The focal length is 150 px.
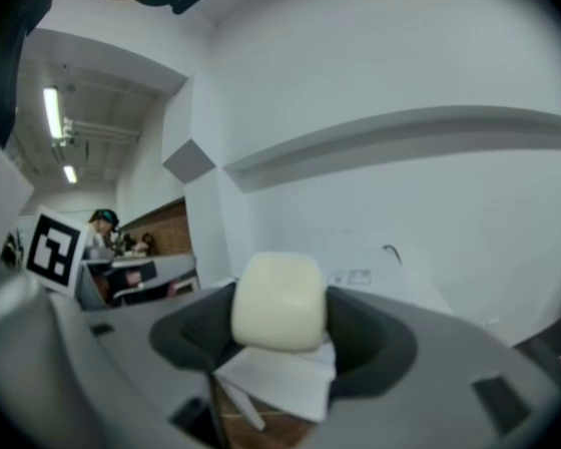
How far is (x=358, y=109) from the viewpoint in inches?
16.30

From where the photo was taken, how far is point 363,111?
0.408 m

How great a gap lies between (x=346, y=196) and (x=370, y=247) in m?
0.251

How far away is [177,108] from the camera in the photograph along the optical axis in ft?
2.211

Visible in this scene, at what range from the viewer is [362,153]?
58.4 cm

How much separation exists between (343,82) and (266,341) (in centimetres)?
72.8

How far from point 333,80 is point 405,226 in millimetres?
659

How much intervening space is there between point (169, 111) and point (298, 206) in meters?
1.093

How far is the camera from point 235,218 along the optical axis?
846mm

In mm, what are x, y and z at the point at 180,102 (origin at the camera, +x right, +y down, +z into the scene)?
(-615, -745, 656)

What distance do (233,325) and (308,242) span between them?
703mm

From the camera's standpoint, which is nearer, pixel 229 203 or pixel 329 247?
pixel 329 247

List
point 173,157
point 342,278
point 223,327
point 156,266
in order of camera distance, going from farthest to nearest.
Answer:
point 173,157
point 342,278
point 156,266
point 223,327

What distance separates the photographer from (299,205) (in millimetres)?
762

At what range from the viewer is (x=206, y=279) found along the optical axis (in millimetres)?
927

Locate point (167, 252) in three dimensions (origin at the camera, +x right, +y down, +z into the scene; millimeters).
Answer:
(-1451, 374, 1664)

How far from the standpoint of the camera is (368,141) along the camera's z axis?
1.843 feet

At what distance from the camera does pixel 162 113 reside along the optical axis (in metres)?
1.254

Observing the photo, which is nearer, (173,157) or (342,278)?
(342,278)

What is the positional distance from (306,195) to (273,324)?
703mm

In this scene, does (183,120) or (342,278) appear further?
(183,120)

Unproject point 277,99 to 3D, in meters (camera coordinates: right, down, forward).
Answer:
(-0.008, -0.550, 0.544)

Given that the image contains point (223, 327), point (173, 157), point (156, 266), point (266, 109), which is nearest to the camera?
point (223, 327)
